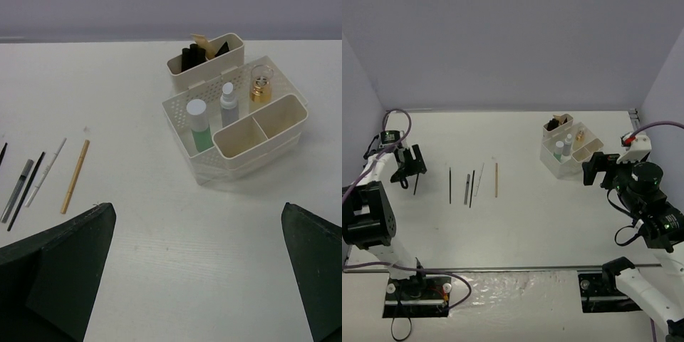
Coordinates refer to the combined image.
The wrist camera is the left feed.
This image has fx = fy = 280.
Input: What's the forward offset of the amber bottle @ (259, 87) from the fingertips along the tool axis? Roughly is fine. Reply in plain English.
Output: 30 centimetres more.
Input: how far in front of the tool tip is the grey bottle @ (228, 107), along the approach
Roughly is fine. Reply in plain English.
Output: 29 centimetres.
Input: What direction, left or right, puts the gripper in line with the grey bottle @ (228, 107)? Reply in plain English.
Output: Should be right.
Input: Distance the end effector must still advance to come level with the green bottle @ (199, 132)? Roughly is fine. Reply in plain English.
Output: About 26 centimetres, forward only.
Input: Is the amber bottle @ (259, 87) on the gripper's right or left side? Reply in plain English.
Output: Confirmed: right.
